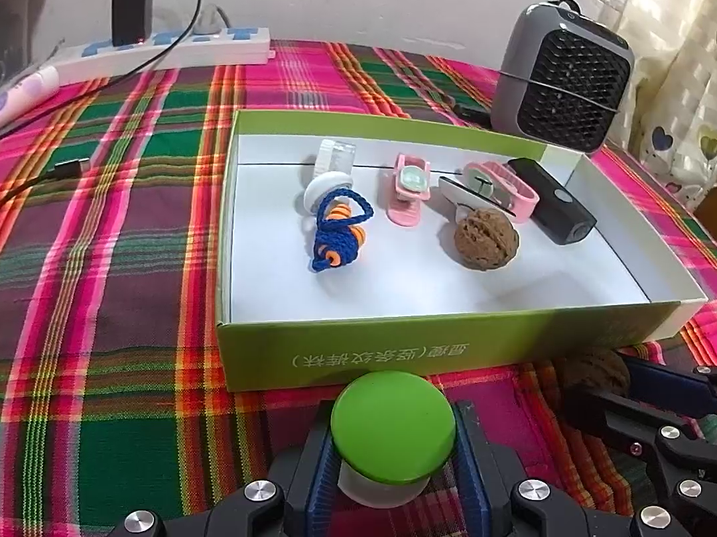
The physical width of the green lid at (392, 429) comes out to 3.3 centimetres.
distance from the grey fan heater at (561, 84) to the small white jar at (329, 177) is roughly 22.5 centimetres
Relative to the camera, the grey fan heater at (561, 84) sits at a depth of 27.4 centimetres.
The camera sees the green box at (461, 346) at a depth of 13.7 centimetres.
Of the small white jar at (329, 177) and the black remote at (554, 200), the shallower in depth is the small white jar.
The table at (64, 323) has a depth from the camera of 12.4 centimetres.
